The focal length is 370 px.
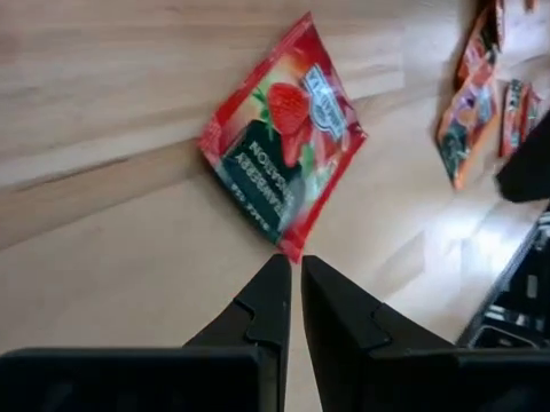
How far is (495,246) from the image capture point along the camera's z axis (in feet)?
1.28

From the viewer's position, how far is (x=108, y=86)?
9.6 cm

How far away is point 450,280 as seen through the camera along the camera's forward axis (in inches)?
12.06

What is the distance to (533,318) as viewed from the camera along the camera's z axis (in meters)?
0.69

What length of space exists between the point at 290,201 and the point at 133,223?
6.2 cm

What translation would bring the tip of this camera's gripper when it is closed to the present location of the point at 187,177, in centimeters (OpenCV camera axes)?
(-3.5, -2.9, 0.7)

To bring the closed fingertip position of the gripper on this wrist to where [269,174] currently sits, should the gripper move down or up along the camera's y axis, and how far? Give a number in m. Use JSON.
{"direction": "up", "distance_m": 0.032}

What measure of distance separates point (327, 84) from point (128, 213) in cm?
9.6

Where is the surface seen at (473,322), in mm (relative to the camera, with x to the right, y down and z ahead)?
(192, 112, 358)

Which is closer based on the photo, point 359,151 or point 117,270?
point 117,270

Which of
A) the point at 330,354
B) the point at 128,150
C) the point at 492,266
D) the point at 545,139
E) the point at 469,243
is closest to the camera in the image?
the point at 330,354

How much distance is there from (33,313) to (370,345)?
0.267ft

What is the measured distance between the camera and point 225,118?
121 mm

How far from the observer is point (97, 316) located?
0.334ft

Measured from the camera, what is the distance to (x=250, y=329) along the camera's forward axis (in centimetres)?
6.2

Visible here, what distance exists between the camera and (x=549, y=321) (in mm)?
678

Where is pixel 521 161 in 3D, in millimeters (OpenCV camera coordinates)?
(87, -15, 131)

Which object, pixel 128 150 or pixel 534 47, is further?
pixel 534 47

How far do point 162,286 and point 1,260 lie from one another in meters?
0.04

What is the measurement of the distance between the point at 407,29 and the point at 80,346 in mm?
210

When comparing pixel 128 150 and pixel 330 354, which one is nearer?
pixel 330 354

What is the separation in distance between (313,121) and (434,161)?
0.451ft

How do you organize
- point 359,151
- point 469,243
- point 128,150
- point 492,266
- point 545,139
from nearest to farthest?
point 128,150 → point 545,139 → point 359,151 → point 469,243 → point 492,266

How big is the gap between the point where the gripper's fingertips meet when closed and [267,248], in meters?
0.04

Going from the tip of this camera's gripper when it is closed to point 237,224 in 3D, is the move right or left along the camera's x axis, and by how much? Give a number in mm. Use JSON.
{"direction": "left", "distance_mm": 21}

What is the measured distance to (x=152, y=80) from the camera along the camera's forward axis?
0.342 ft

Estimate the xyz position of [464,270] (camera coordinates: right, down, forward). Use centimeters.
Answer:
(16.8, 5.7, 33.0)
